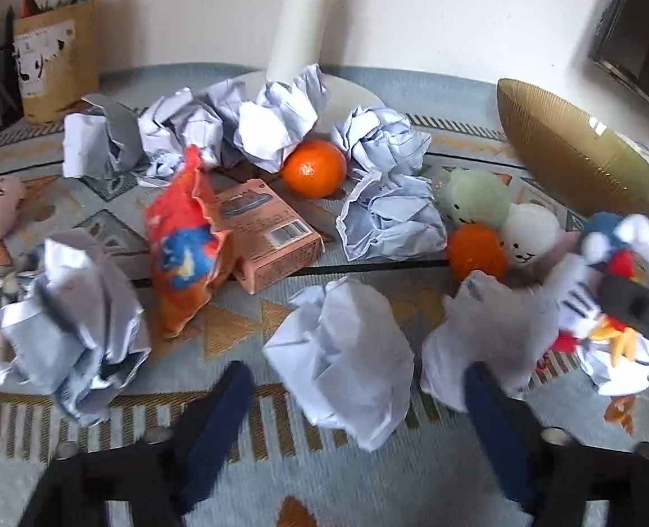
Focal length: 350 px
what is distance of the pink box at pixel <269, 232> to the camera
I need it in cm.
16.4
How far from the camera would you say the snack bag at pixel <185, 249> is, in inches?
5.2
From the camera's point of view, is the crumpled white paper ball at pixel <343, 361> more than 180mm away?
No.
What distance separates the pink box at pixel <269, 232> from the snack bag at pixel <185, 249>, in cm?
4.4
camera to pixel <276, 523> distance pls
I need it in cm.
9.6
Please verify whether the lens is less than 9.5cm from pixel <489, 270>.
No.
